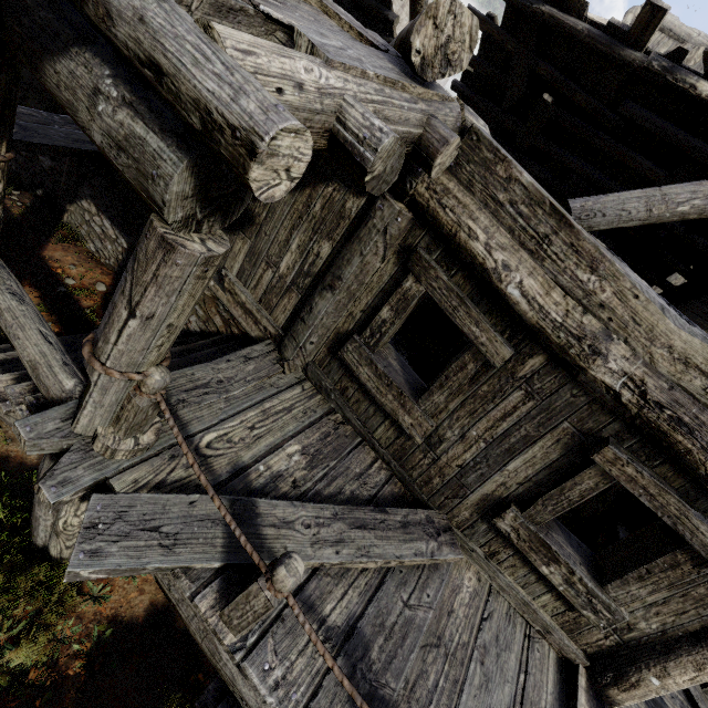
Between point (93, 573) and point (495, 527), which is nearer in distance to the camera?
point (93, 573)

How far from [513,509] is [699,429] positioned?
1.63 m

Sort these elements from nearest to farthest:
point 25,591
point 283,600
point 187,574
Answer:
point 187,574
point 283,600
point 25,591

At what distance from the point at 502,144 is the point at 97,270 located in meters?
9.61

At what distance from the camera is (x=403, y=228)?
138 inches

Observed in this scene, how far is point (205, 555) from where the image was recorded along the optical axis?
99.4 inches

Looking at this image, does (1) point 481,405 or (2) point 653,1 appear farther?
(2) point 653,1

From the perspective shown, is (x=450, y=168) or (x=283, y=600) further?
(x=450, y=168)

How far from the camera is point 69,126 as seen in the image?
4.93 meters

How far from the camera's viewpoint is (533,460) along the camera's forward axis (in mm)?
3422

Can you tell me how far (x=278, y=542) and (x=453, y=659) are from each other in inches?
75.1

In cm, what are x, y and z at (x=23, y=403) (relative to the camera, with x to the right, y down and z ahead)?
(-264, 39, 283)

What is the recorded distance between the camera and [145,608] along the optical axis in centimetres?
397

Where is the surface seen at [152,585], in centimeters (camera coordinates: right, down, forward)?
(-237, 272, 415)

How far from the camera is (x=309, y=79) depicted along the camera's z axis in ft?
5.65

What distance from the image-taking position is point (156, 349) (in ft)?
7.65

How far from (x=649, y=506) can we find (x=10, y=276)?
5849 millimetres

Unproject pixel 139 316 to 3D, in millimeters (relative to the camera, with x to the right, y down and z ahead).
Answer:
(-1278, -221, 2113)

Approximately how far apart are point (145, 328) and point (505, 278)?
110 inches

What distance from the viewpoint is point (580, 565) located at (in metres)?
3.43

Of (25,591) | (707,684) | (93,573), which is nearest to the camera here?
(93,573)

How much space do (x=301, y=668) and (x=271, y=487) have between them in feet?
4.25

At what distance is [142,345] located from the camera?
7.35ft
